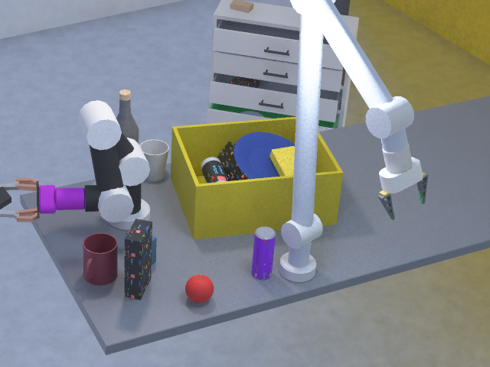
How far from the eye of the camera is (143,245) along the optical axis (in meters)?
2.63

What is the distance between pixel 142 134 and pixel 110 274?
224.9 centimetres

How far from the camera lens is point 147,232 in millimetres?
2645

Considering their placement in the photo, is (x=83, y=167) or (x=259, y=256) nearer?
(x=259, y=256)

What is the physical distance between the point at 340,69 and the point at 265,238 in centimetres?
191.7

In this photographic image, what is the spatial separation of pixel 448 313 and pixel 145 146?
1.49 m

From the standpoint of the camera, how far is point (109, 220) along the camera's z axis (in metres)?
2.84

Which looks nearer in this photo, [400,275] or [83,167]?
[400,275]

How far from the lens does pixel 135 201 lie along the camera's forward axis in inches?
114.96

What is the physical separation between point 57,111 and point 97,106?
233.4cm

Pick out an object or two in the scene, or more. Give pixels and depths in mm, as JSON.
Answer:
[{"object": "mug", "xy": [100, 258], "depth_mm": 2695}, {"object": "can", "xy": [263, 252], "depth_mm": 2750}]

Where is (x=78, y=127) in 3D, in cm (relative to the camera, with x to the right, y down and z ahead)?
(-74.7, -25.2, 495.5)

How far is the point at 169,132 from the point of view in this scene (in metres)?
4.97

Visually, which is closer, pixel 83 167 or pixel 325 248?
pixel 325 248

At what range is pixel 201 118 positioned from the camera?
5.09m

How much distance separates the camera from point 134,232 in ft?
8.65

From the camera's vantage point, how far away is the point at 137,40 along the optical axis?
570.5 centimetres

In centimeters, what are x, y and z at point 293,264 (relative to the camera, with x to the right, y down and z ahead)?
(12.3, 20.4, 279.5)
